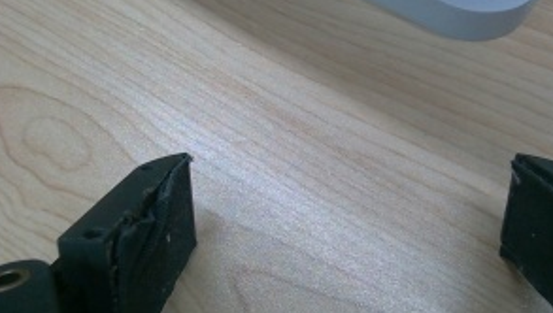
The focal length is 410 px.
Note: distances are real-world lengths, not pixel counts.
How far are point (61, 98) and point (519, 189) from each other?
0.415 ft

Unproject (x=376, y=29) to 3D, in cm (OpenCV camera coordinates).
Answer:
(3.3, -4.2, 13.3)

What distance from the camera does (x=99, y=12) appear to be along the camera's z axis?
0.146 metres

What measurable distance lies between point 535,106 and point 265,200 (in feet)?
0.272

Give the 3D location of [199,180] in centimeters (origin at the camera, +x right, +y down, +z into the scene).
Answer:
(-2.0, 0.6, 11.2)

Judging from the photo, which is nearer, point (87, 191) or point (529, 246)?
point (529, 246)

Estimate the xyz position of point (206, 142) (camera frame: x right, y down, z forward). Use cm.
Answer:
(-1.9, -0.4, 11.7)

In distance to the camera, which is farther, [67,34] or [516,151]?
[67,34]

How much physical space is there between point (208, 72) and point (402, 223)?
0.074m

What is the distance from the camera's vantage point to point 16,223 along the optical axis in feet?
0.362

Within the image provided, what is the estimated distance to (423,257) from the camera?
9.6 centimetres

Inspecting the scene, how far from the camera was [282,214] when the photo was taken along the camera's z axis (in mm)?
105

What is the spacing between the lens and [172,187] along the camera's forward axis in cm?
7.8

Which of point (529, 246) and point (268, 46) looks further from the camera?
point (268, 46)

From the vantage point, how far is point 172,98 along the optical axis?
12.5cm

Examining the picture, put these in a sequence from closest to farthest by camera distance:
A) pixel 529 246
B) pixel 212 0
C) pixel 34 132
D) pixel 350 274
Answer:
pixel 529 246 → pixel 350 274 → pixel 34 132 → pixel 212 0

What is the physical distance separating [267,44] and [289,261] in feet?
0.231

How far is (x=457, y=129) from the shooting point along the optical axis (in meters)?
0.112

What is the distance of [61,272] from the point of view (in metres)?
0.063

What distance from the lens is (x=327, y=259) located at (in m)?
0.098

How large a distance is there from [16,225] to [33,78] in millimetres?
49

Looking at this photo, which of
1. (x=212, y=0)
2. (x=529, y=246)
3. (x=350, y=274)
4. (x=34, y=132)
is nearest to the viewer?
(x=529, y=246)

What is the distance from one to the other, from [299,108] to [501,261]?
67mm
